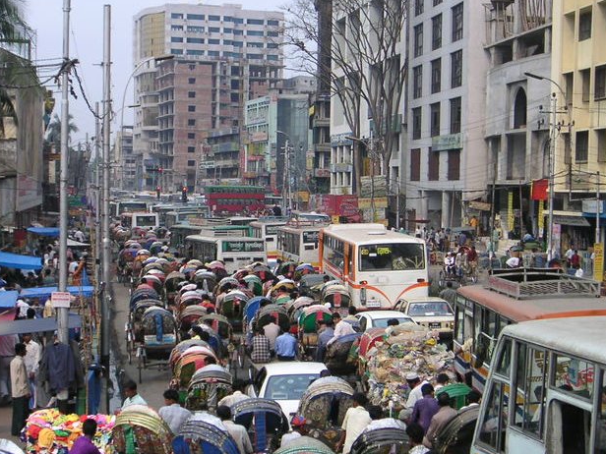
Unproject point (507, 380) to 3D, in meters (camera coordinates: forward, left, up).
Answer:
(9.17, -1.95, -1.47)

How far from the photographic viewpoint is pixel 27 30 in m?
31.0

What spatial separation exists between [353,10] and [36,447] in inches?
2097

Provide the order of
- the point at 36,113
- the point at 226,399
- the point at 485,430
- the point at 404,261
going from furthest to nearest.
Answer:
the point at 36,113 > the point at 404,261 > the point at 226,399 > the point at 485,430

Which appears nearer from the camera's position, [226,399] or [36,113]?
[226,399]

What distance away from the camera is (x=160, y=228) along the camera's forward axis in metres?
69.2

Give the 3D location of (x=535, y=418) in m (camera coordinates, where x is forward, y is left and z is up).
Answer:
(8.51, -2.06, -1.69)

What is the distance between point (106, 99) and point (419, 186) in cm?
4048

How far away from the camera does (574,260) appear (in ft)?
130

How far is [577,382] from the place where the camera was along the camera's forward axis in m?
7.80

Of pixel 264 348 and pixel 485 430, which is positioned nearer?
pixel 485 430

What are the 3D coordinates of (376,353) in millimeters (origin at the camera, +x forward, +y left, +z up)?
(16263, -1246, -2151)

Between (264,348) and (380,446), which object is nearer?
(380,446)

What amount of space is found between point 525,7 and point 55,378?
4480cm

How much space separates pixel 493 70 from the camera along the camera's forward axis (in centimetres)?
5646

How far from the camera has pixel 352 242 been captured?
28.2 m

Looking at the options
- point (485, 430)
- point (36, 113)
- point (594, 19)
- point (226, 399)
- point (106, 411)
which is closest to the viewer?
point (485, 430)

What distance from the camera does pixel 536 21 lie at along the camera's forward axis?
53.6 m

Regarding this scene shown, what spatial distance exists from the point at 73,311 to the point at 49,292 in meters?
2.10

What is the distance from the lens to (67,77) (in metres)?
20.1

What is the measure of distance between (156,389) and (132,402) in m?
8.06

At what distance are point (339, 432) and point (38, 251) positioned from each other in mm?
38327

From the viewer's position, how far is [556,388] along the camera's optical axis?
26.5 feet
